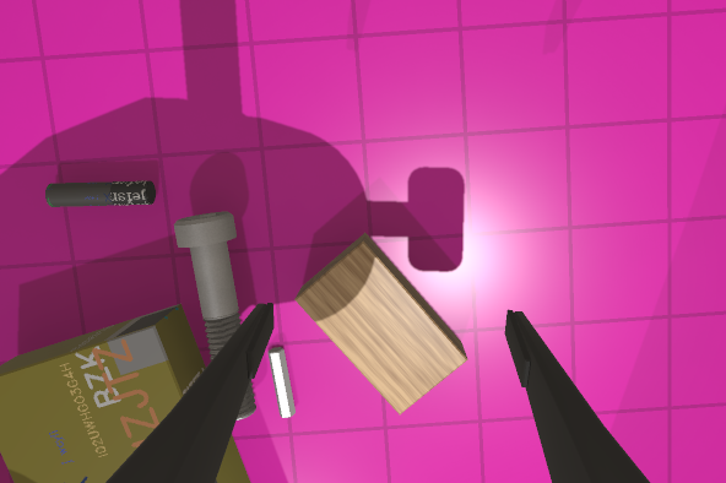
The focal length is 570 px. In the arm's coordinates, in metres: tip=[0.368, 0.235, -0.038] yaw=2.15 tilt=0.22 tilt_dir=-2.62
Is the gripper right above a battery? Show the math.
Battery: at (99, 194)
Spot straight below the gripper: (389, 273)
Error right in the picture ≈ -0.126 m
Error up in the picture ≈ 0.028 m
Picture right, in the arm's axes = (cos(yaw), sin(yaw)) = (cos(2.15), sin(2.15)) = (-0.547, 0.837)
Picture up, in the arm's axes = (-sin(yaw), cos(yaw)) = (-0.837, -0.547)
Move = error right × picture right + error up × picture up = -0.126 × (-0.547, 0.837) + 0.028 × (-0.837, -0.547) = (0.045, -0.121) m
Target = tip + move = (0.368, 0.235) + (0.045, -0.121) = (0.413, 0.114) m
Length of the move = √(0.045² + (-0.121)²) = 0.129 m
Lined up (within 0.02 m)? 0.129 ≥ 0.02, so no
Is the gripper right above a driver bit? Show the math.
Driver bit: at (281, 381)
Spot straight below the gripper: (389, 273)
Error right in the picture ≈ -0.048 m
Error up in the picture ≈ -0.057 m
Picture right, in the arm's axes = (cos(yaw), sin(yaw)) = (cos(2.15), sin(2.15)) = (-0.547, 0.837)
Picture up, in the arm's axes = (-sin(yaw), cos(yaw)) = (-0.837, -0.547)
Move = error right × picture right + error up × picture up = -0.048 × (-0.547, 0.837) + (-0.057) × (-0.837, -0.547) = (0.074, -0.009) m
Target = tip + move = (0.368, 0.235) + (0.074, -0.009) = (0.442, 0.226) m
Length of the move = √(0.074² + (-0.009)²) = 0.075 m
Lined up (within 0.02 m)? 0.075 ≥ 0.02, so no
